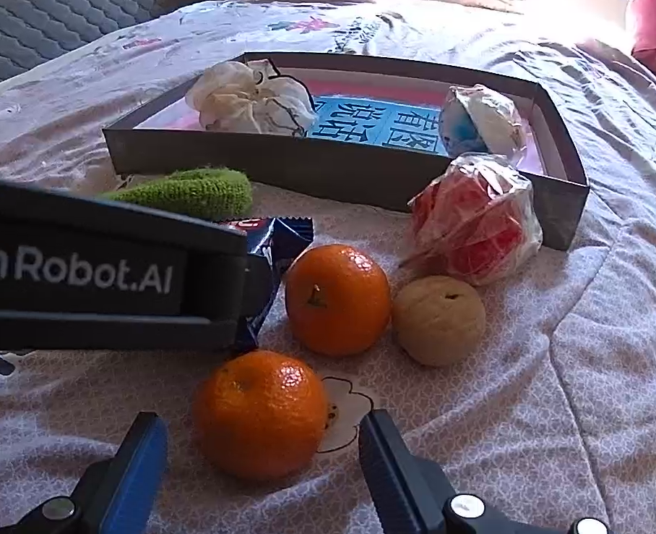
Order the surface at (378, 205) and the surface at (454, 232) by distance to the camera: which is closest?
surface at (454, 232)
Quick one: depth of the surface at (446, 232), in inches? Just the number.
6
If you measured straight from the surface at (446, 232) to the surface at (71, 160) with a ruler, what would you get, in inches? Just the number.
12
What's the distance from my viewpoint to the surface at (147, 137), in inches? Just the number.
10
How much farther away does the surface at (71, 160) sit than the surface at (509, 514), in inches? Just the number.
8
